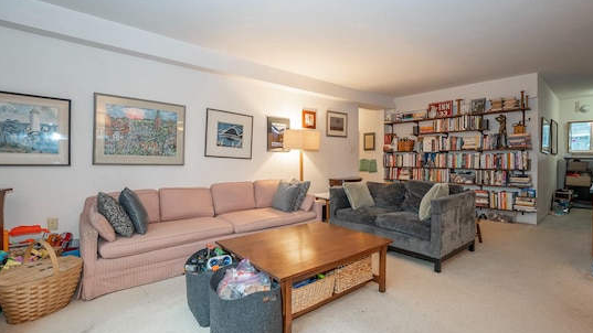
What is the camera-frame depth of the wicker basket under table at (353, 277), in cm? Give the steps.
Opposite edges: (333, 292), (371, 256)
Real size across the view ≈ 39.7 cm
Size in the image = √((371 − 333)² + (292 − 256)²) = 52 px
Focal length ≈ 290 px
Depth = focal length × real size ÷ size in the image = 290 × 39.7 ÷ 52 = 221.4 cm
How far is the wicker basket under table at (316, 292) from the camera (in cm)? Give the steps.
Opposite edges: (291, 301), (334, 283)
Real size across the view ≈ 30.8 cm
Size in the image = √((334 − 291)² + (301 − 283)²) = 47 px
Depth = focal length × real size ÷ size in the image = 290 × 30.8 ÷ 47 = 190.0 cm
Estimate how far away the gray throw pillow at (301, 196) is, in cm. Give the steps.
Opposite edges: (304, 181), (297, 210)
Real size across the view ≈ 39.0 cm
Size in the image = √((304 − 297)² + (210 − 181)²) = 30 px
Depth = focal length × real size ÷ size in the image = 290 × 39.0 ÷ 30 = 377.0 cm
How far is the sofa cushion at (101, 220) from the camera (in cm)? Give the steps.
Opposite edges: (90, 206), (113, 241)
Real size across the view ≈ 33.2 cm
Size in the image = √((113 − 90)² + (241 − 206)²) = 42 px
Depth = focal length × real size ÷ size in the image = 290 × 33.2 ÷ 42 = 229.2 cm
